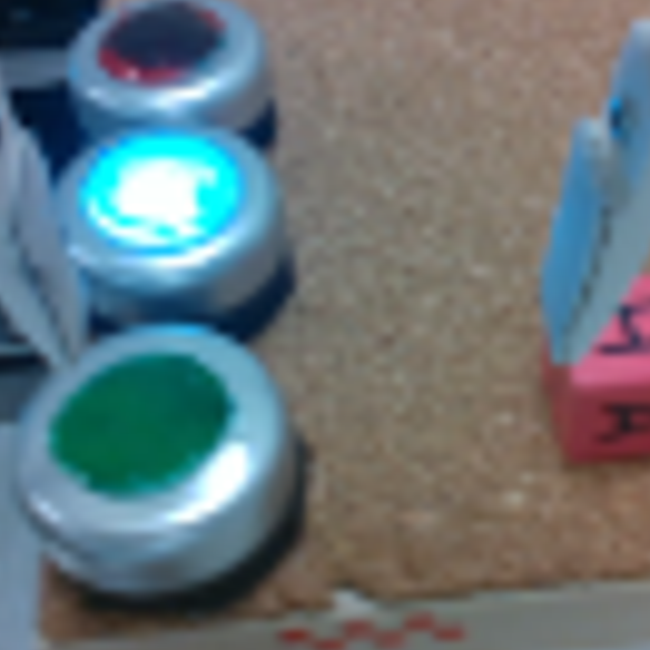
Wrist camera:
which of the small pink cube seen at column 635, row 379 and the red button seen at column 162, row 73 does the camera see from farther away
The red button.
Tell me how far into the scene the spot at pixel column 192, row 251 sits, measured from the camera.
Approximately 28.6 cm.
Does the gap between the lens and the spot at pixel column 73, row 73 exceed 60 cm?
No.
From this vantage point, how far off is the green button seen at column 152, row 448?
Approximately 24.5 cm.
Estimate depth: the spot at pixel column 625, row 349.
Approximately 25.5 cm.
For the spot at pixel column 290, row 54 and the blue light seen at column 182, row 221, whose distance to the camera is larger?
The spot at pixel column 290, row 54.
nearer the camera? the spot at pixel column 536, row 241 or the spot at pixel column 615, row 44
The spot at pixel column 536, row 241.
